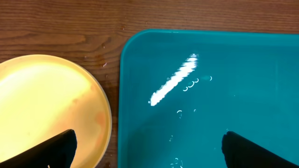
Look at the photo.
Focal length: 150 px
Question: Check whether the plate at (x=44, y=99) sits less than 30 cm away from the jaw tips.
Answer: Yes

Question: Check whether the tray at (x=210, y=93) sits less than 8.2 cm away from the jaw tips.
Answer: No

